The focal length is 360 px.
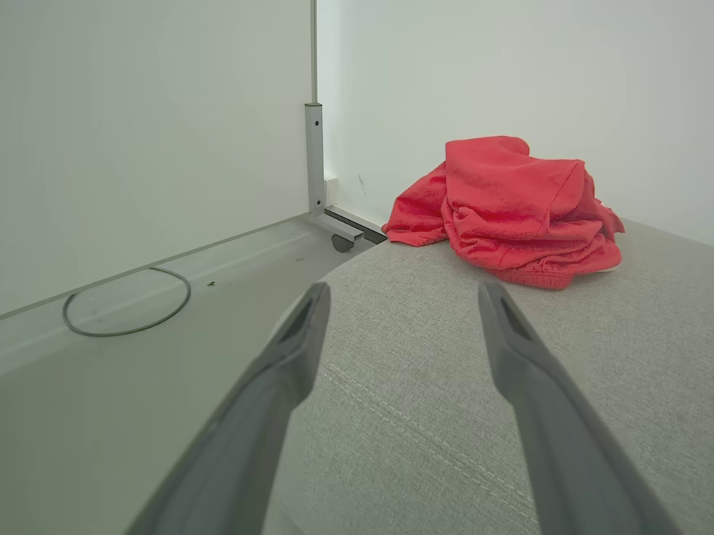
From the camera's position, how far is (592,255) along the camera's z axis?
0.323 m

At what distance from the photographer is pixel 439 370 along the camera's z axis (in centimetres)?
26.3

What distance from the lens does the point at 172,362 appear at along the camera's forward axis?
703mm

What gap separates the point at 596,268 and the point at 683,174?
0.460m

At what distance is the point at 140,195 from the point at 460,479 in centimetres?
78.3

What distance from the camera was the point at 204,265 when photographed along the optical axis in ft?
3.223

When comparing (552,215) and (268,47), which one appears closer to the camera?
(552,215)

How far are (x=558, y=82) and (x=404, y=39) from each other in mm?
379

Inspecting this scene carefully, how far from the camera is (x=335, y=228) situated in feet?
3.589

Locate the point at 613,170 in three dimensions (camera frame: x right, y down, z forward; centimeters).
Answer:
(48.6, -18.6, 63.3)

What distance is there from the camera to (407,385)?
10.20 inches

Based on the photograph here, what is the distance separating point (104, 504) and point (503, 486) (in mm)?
527

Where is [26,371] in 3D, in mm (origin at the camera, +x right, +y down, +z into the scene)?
(-584, 185, 669)

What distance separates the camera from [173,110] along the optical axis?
753mm

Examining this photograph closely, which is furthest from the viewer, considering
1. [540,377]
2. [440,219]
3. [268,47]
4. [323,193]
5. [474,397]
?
[323,193]

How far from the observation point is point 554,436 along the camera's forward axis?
5.9cm

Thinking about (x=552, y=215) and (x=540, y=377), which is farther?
(x=552, y=215)

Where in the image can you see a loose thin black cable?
(188,296)
